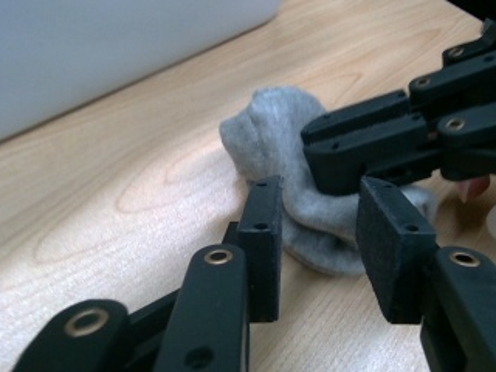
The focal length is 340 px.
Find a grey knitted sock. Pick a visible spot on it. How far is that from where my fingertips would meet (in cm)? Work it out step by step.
Where the fingertips would meet: at (318, 205), depth ≈ 11.2 cm
Grey knitted sock: at (259, 134), depth ≈ 11.5 cm
Ahead = object depth - fingertip depth = 11.5 - 11.2 = 0.3 cm
Right of the fingertips ≈ -2.0 cm
Down from the fingertips ≈ -2.4 cm
Distance = √(ahead² + right² + down²) = √(0.3² + (-2.0)² + (-2.4)²) = 3.1 cm
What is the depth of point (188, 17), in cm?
16.5
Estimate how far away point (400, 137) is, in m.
0.103
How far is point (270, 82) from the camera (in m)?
0.197
